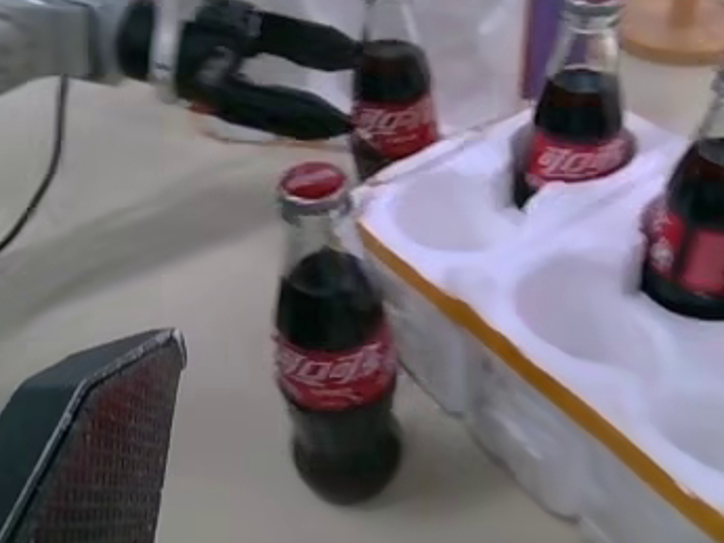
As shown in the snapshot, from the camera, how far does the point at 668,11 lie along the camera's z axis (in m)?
0.767

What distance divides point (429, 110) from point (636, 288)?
0.172 m

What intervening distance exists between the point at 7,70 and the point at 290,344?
0.240 m

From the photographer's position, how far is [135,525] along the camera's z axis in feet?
0.271

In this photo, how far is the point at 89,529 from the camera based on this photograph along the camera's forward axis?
0.071 m

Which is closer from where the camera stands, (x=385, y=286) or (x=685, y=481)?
(x=685, y=481)

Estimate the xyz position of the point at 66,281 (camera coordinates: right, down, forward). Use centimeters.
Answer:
(-19.3, 0.7, 53.5)

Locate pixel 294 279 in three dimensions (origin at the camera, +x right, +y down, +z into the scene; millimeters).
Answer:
(-27, 4, 331)

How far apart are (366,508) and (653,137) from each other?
0.251 meters

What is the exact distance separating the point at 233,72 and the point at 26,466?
417 mm

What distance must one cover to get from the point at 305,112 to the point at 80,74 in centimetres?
13.0

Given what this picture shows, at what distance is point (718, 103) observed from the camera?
345mm

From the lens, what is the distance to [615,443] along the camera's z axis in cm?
30.9

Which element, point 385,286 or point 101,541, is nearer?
point 101,541

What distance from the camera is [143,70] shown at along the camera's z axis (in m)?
0.465

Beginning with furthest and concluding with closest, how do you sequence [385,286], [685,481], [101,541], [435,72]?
[435,72] > [385,286] > [685,481] > [101,541]

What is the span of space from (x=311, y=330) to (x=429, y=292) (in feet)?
0.228

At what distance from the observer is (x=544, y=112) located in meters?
0.427

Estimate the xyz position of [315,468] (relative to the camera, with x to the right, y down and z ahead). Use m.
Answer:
(-0.021, 0.092, 0.382)

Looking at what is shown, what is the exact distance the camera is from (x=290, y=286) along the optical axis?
1.091 feet

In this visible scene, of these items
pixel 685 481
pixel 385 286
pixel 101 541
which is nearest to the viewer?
pixel 101 541

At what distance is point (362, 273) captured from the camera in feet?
1.108

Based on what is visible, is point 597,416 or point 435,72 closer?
point 597,416
